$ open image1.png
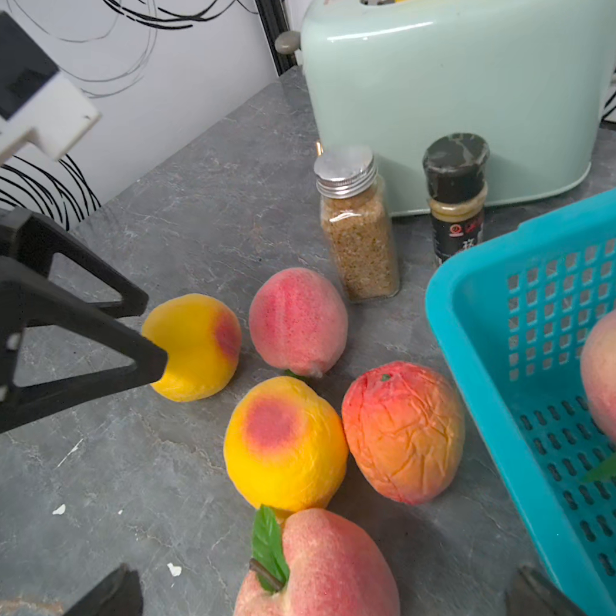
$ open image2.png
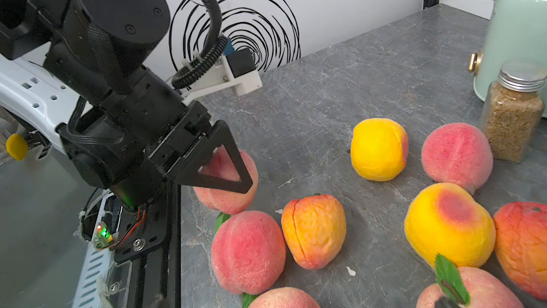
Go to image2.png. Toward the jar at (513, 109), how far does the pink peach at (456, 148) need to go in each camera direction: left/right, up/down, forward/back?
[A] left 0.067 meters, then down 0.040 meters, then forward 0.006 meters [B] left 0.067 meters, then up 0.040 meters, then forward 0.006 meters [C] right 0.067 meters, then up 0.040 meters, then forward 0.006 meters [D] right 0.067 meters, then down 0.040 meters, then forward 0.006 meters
[C]
